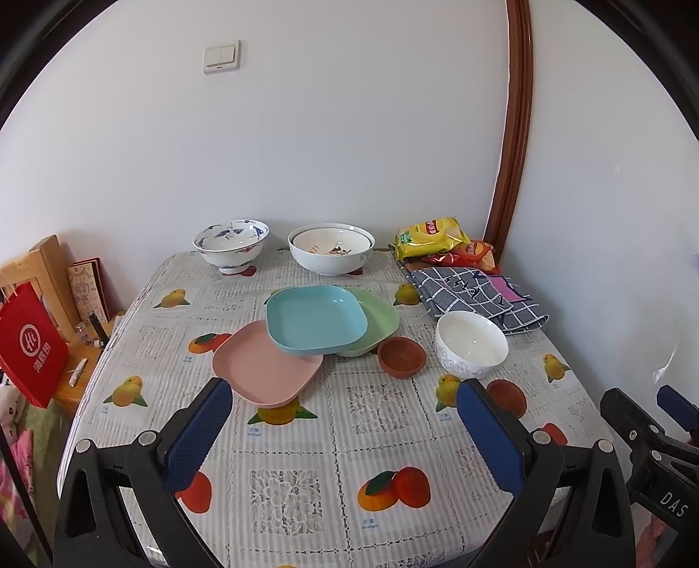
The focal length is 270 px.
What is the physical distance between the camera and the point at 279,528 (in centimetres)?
19.7

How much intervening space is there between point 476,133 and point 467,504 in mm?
833

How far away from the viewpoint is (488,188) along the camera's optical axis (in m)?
0.691

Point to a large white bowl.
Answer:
(330, 247)

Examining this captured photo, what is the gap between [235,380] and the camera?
34.5 cm

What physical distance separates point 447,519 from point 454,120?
0.831 meters

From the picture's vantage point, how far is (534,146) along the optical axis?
52.6 centimetres

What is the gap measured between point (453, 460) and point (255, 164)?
2.308ft

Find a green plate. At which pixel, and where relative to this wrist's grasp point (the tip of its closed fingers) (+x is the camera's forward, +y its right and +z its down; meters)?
(375,319), offset (0.341, 0.053, -0.008)

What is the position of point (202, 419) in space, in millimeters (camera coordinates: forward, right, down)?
(80, -51, 41)

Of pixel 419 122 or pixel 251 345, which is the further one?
pixel 419 122

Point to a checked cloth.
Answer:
[476,293]

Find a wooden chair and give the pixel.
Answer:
(43,270)

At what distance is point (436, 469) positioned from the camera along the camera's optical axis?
0.865ft

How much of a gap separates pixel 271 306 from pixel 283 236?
343mm

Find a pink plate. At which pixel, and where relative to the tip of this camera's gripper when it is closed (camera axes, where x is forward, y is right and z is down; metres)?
(266,363), offset (0.242, -0.113, 0.051)

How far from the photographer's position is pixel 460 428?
30.7 centimetres

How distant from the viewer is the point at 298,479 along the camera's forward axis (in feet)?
0.807

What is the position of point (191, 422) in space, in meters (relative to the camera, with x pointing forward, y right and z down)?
(0.073, -0.052, 0.040)

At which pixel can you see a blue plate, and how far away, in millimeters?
(315, 318), 414 millimeters

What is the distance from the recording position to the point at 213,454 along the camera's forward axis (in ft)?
0.835

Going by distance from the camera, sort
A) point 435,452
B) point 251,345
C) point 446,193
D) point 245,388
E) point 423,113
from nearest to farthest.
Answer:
1. point 435,452
2. point 245,388
3. point 251,345
4. point 423,113
5. point 446,193

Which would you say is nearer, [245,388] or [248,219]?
[245,388]
